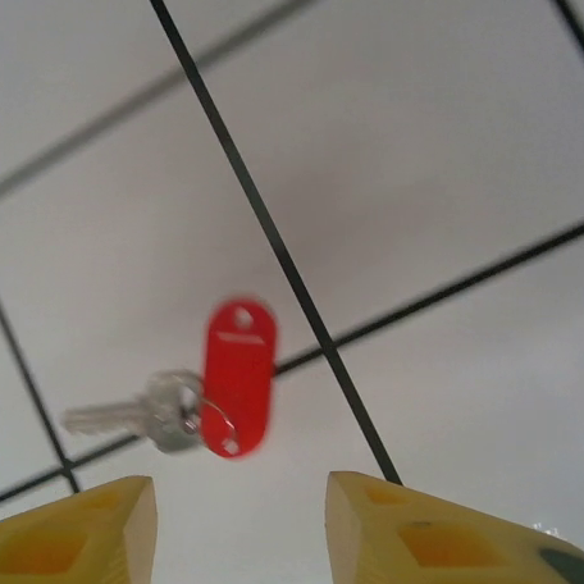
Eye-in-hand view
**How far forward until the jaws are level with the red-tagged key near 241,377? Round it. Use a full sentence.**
Moving straight along its axis, the tool tip reaches the level of the red-tagged key near 241,377 after 6 centimeters.

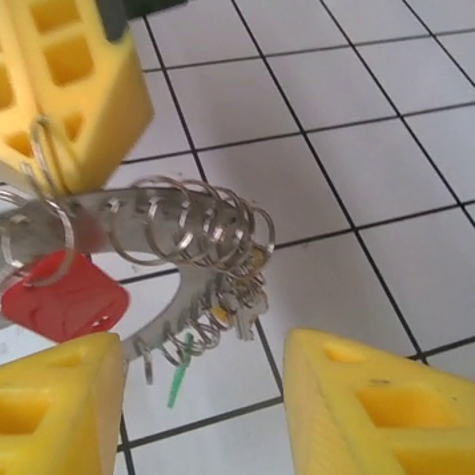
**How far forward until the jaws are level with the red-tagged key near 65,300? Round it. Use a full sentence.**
Moving straight along its axis, the tool tip reaches the level of the red-tagged key near 65,300 after 3 centimeters.

